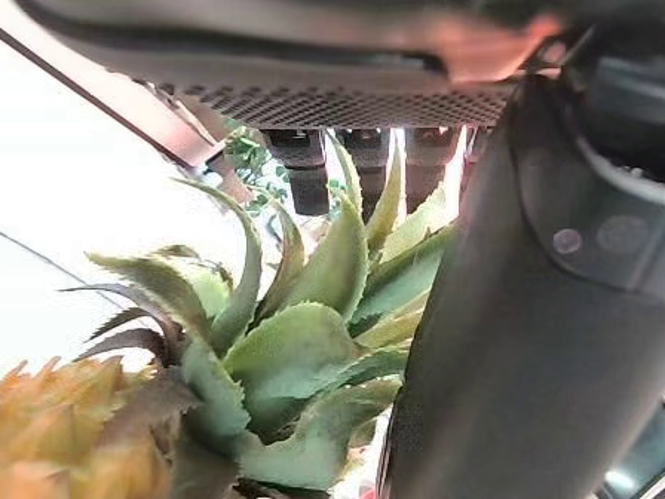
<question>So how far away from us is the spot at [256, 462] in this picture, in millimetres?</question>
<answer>109</answer>
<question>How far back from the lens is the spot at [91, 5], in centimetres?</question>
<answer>5.4</answer>
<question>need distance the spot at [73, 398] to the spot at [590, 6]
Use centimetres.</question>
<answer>11.7</answer>
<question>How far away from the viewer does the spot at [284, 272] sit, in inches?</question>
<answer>5.0</answer>
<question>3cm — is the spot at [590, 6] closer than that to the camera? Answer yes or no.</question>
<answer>No</answer>
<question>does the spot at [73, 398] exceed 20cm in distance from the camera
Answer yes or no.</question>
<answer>No</answer>
